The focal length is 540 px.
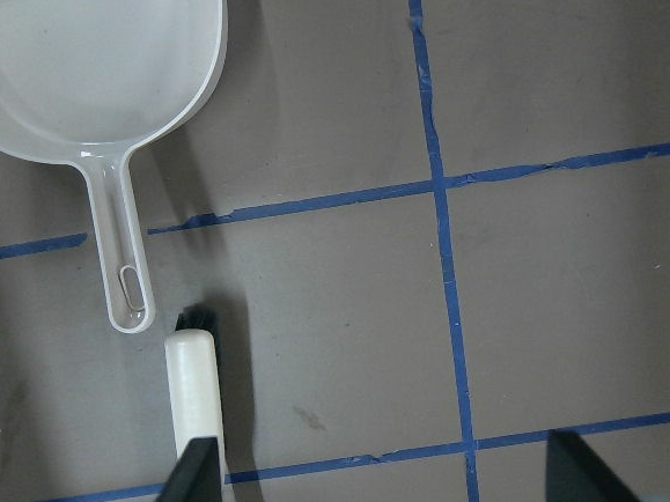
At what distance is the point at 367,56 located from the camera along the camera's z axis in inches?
17.09

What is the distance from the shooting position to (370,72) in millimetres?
436

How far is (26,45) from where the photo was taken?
0.44m

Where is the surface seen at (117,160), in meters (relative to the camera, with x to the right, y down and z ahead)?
(-0.160, -0.067, 0.397)

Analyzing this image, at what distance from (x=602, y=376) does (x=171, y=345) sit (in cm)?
37.2

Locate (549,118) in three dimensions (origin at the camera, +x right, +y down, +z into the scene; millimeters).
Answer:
(176, -109, 440)

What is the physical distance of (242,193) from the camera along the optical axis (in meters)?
0.45

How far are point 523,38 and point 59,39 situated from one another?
0.37 metres

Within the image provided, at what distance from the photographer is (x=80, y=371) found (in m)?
0.48

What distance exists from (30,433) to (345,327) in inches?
11.99

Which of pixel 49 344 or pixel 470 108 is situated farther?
pixel 49 344

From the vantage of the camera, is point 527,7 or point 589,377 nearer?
point 527,7

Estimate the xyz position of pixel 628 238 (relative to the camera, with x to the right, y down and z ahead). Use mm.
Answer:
(250, -10, 456)

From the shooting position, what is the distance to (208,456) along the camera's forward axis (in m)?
0.14

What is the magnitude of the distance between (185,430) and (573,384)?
1.101 feet

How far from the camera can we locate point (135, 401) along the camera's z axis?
48.6 centimetres

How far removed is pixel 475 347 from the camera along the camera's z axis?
1.555 feet

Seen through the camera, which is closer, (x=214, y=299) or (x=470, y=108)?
(x=470, y=108)

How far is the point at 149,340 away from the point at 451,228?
0.28m

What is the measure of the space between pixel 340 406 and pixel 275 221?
17.6 centimetres

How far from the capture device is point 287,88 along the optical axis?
440 millimetres
